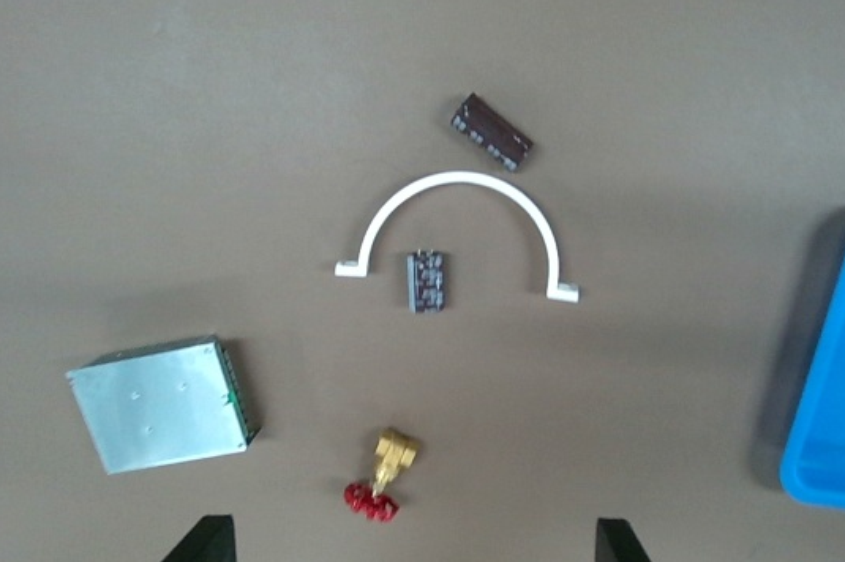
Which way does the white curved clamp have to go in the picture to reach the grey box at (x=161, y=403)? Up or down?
down
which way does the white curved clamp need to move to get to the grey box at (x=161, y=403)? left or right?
left
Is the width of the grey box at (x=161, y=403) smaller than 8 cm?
nope
